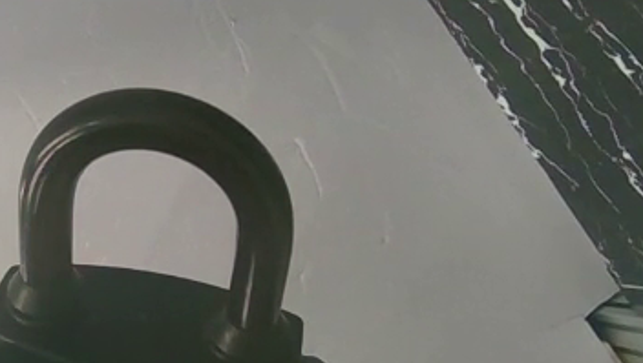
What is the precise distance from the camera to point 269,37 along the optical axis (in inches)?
28.68

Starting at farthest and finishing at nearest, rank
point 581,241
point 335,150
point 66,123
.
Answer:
point 581,241, point 335,150, point 66,123

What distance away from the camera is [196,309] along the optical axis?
137 mm

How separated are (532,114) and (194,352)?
57.1 centimetres

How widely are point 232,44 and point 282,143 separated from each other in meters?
0.098

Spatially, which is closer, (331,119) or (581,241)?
(331,119)

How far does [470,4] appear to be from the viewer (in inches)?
25.50

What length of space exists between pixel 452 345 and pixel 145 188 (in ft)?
1.038

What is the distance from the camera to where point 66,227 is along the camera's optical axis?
127 mm

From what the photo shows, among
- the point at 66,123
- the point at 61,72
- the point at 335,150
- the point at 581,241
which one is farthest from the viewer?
the point at 581,241

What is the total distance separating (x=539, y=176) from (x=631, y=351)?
182mm

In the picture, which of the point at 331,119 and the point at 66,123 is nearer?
the point at 66,123

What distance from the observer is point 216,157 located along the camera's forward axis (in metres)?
0.118

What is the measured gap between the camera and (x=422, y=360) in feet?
2.452

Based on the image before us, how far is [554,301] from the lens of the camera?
0.784 m

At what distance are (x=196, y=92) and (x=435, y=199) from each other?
0.782 feet

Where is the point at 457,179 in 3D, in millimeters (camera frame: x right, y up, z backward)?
(119, 0, -766)

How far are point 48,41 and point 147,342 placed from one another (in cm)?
60.6

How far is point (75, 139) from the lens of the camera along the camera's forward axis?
0.379 ft

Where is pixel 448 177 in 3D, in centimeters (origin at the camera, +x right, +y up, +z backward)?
(11.1, 0.1, -76.4)

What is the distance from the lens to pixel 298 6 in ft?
2.417

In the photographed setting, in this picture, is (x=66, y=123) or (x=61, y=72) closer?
(x=66, y=123)

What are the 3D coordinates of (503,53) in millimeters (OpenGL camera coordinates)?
(132, 94, -652)
